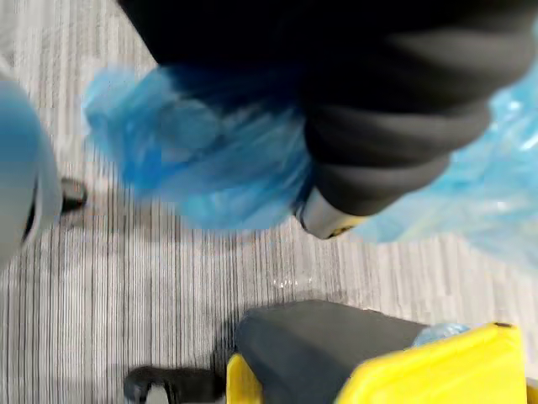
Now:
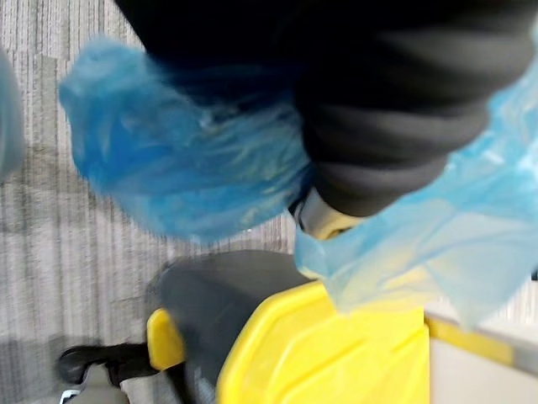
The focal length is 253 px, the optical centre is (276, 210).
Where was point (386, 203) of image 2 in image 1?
on the gripper
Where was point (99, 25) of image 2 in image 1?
hidden
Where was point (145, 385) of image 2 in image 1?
out of view
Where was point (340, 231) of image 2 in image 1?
on the gripper
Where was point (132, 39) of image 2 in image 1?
hidden
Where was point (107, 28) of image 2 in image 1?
hidden
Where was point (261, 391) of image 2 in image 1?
out of view
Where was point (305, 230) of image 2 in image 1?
on the gripper
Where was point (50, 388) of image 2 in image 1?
out of view
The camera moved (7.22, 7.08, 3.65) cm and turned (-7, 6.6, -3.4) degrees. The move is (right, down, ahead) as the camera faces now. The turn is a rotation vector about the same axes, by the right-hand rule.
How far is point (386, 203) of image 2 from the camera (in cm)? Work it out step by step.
In image 1: it moves with the camera, so can't triangulate
Depth by eye: about 7.0 cm
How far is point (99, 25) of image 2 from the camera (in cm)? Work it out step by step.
In image 1: hidden, so can't triangulate
Depth by eye: about 47.4 cm
